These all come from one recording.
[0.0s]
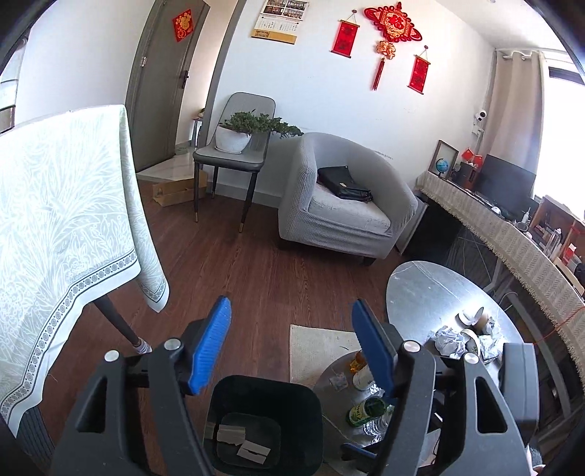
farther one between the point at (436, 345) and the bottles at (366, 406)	The bottles at (366, 406).
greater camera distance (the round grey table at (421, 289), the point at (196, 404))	The point at (196, 404).
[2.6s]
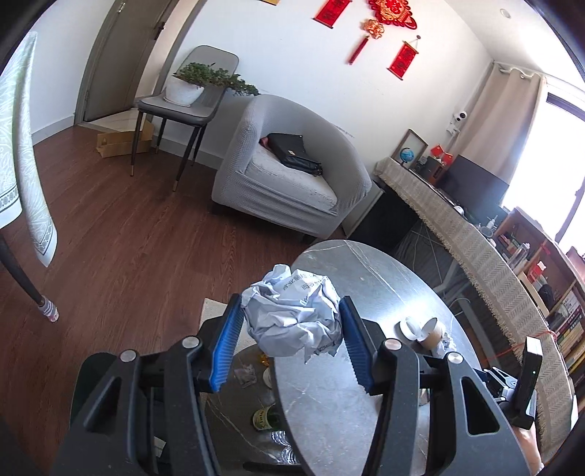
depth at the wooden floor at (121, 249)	687 millimetres.
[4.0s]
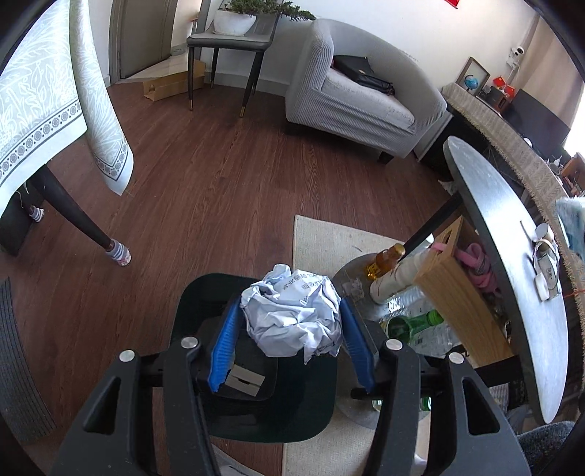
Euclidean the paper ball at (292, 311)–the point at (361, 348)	37 millimetres.
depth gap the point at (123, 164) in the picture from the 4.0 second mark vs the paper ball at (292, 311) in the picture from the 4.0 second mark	171 millimetres.
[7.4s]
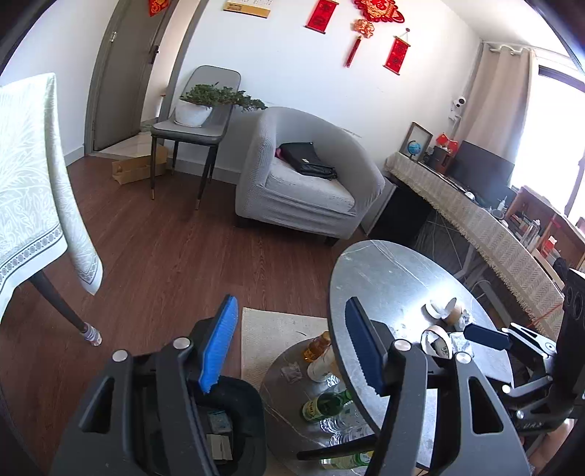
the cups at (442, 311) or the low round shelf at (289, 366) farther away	The low round shelf.
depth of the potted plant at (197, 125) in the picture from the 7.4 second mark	1094 millimetres.
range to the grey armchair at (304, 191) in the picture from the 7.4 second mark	1064 millimetres.
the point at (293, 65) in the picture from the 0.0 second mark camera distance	1213 millimetres.
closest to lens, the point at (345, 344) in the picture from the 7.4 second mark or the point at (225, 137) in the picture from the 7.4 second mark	The point at (345, 344) in the picture from the 7.4 second mark.
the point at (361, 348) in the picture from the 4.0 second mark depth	80 millimetres.
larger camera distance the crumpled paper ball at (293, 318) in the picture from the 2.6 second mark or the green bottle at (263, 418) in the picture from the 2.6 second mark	The green bottle.
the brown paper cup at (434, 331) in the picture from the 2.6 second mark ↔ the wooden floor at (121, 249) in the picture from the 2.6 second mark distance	964 millimetres.
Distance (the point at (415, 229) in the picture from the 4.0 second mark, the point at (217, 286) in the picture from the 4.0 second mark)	944 millimetres.
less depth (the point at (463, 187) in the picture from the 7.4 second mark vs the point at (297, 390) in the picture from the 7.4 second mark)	The point at (297, 390) in the picture from the 7.4 second mark.
